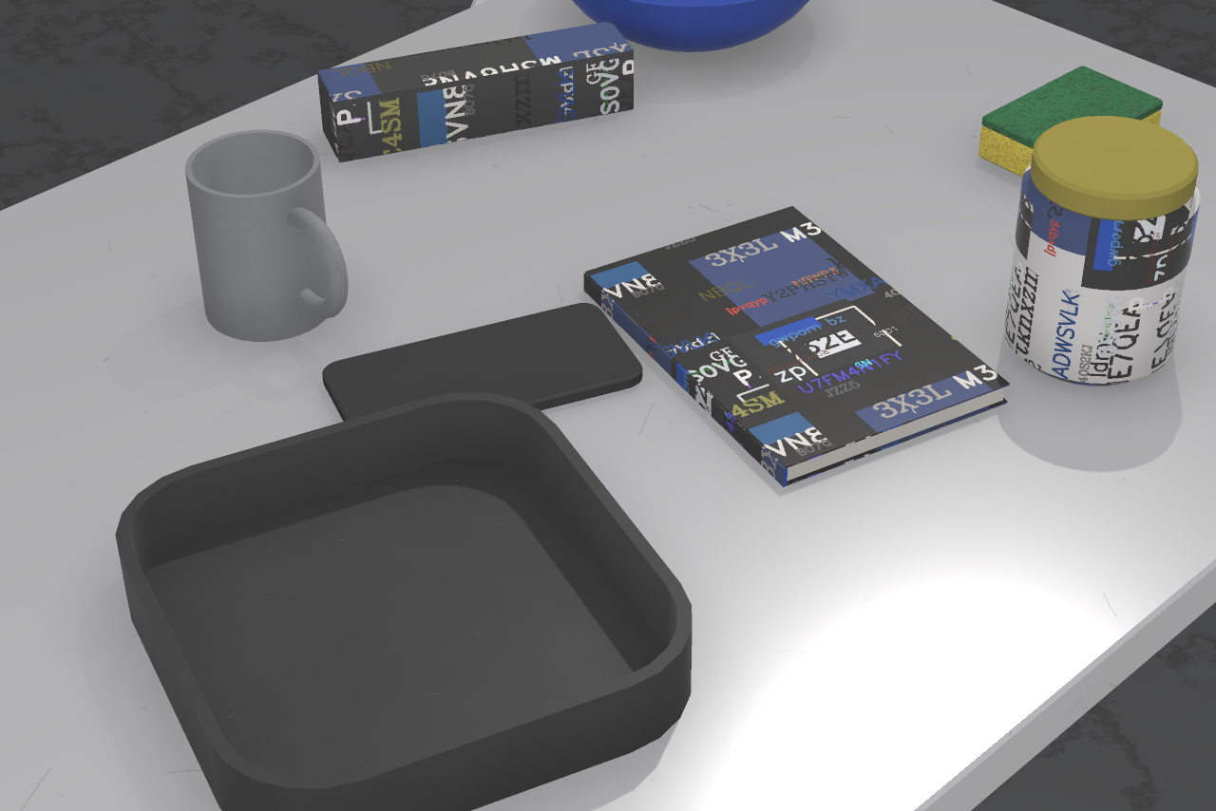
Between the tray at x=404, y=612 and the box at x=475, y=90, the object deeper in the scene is the box.
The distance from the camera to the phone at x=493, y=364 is 110.8 centimeters.
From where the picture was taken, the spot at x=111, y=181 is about 127.1 centimeters away.
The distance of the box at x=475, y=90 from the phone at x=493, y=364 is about 24.5 centimeters.
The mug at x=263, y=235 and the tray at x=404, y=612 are 23.7 centimeters apart.
